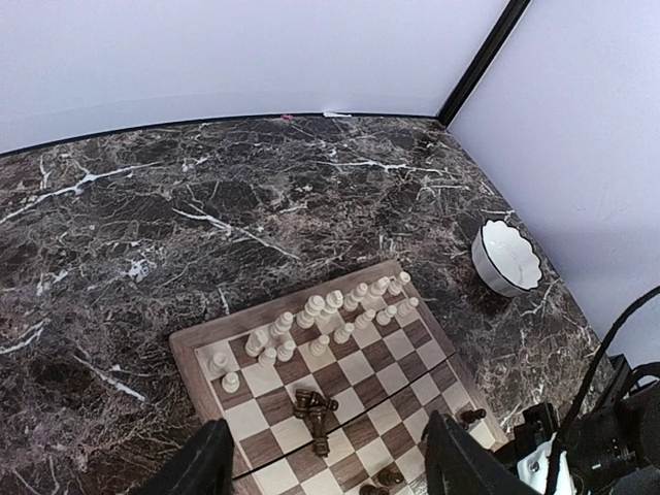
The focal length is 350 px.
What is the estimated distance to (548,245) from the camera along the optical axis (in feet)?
2.28

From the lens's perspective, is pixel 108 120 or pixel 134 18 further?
pixel 108 120

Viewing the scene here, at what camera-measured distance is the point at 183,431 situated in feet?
0.91

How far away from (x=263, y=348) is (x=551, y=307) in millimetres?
522

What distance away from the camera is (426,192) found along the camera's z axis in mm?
601

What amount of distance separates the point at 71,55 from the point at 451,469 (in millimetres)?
558

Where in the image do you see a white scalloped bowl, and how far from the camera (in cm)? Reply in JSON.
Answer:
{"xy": [505, 258], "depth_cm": 55.4}

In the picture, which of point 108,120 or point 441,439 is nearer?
point 441,439

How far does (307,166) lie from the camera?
53.7 cm

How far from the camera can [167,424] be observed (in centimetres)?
27.7

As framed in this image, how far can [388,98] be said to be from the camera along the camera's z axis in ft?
2.38

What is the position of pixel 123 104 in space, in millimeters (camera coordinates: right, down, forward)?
(-303, -221, 453)

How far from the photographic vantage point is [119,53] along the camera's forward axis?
1.261 ft

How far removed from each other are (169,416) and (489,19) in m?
0.91

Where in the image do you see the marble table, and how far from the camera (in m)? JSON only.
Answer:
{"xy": [155, 227], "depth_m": 0.391}

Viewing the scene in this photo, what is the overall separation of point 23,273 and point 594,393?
2.842 feet

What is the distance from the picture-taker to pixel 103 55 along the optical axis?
374 millimetres

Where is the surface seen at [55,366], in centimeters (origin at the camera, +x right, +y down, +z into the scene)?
(-25.9, 11.4, 26.4)

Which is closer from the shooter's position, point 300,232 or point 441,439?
point 441,439
